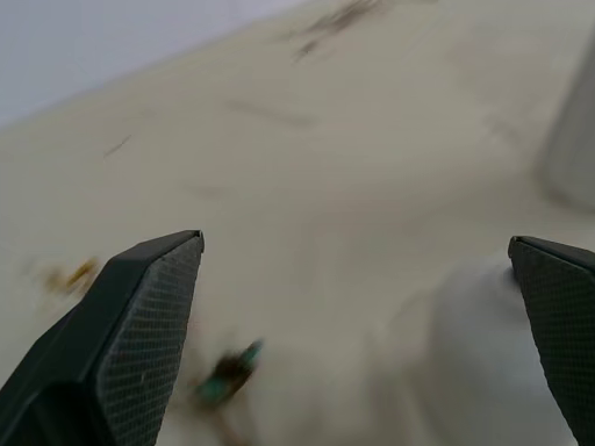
Estimate, in the real 3D scene, the distance from the surface at [155, 358] to the surface at [574, 414].
Answer: About 2.8 inches, straight-line.
distance from camera to the surface at [183, 337]?
Answer: The surface at [183, 337] sits about 3.6 inches away.
How far does the surface at [574, 414] lie from the point of view of this shot?
Answer: That's 3.0 inches.
Report the depth value at the surface at [579, 351].
Answer: I'd estimate 2.9 inches.
need distance the surface at [183, 337] to the surface at [101, 438]
Answer: I'd say 1.2 inches.
How far into the scene is the surface at [155, 358], counting from the camera?
Answer: Approximately 3.0 inches.
